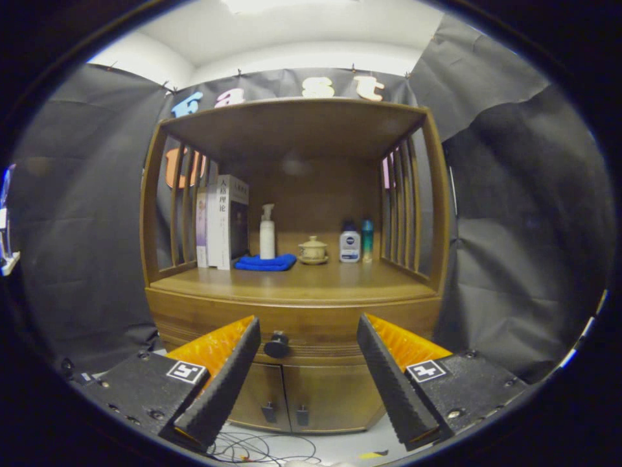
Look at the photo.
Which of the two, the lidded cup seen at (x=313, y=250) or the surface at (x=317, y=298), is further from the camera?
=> the lidded cup seen at (x=313, y=250)
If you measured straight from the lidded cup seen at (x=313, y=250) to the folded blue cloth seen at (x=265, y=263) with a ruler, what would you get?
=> 13.9 centimetres
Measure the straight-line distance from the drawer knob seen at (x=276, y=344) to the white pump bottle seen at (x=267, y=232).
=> 40.1 centimetres
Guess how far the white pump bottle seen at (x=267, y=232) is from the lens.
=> 60.2 centimetres
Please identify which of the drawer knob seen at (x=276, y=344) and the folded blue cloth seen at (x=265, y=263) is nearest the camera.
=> the drawer knob
